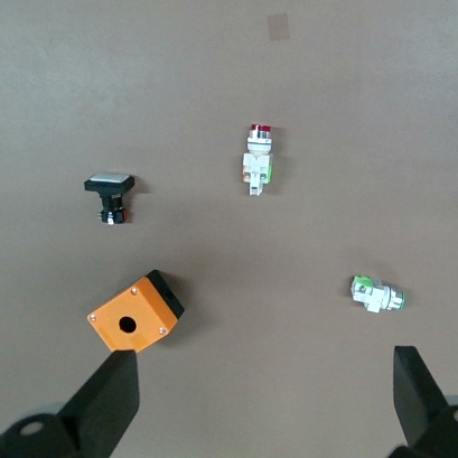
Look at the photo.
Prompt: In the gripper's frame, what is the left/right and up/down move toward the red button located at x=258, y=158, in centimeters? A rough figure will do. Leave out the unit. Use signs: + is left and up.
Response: [3, 7]

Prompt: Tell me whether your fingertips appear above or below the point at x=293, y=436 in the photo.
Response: above

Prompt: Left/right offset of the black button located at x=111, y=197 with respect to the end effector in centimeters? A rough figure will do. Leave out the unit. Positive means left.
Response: 22

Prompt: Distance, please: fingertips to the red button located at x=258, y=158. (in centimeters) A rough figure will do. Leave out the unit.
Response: 36

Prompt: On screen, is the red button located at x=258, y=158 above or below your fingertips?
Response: above

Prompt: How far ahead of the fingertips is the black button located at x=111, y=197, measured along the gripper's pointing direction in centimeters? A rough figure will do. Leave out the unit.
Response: 37

